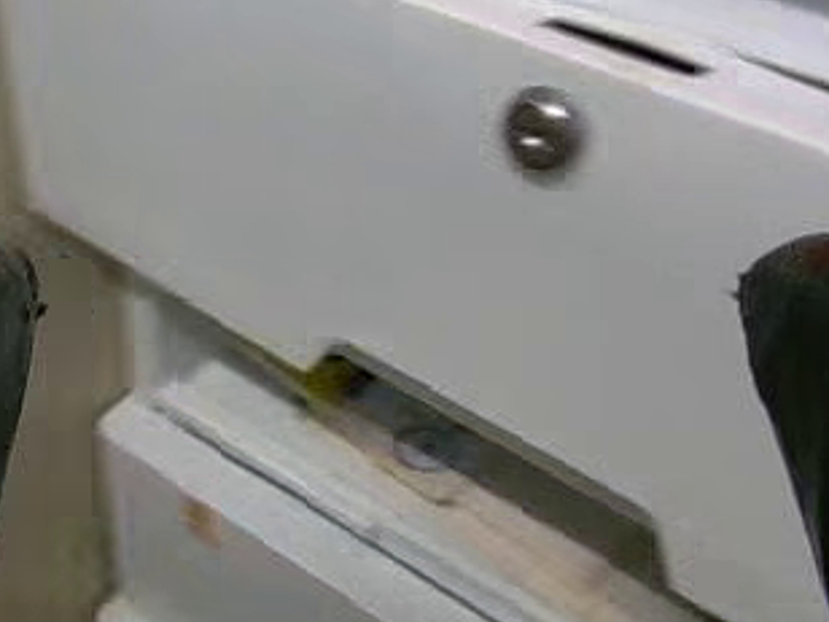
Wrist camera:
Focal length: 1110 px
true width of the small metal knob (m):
0.018
